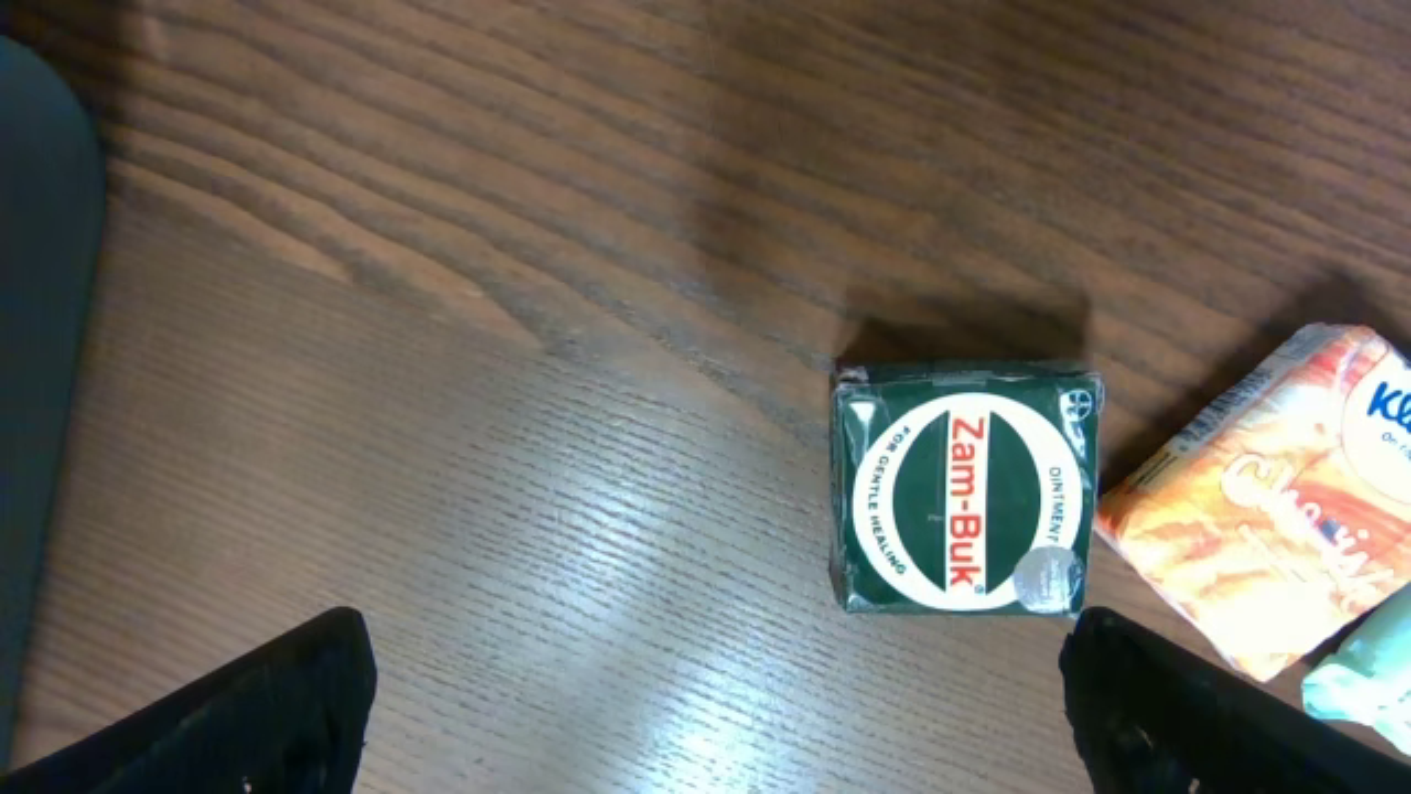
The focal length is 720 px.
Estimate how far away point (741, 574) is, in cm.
21.2
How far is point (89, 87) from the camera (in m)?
0.206
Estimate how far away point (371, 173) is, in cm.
20.2
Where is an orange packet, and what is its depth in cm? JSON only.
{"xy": [1257, 519], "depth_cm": 16.6}
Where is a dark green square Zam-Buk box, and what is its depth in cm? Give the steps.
Position in the image: (962, 437)
Opposite edges: (834, 489), (1094, 489)
Size in the image = 1094 - 834 = 260 px
True size ≈ 6.2 cm
Depth = focal length × true size / size in the image = 720 × 6.2 / 260 = 17.2 cm
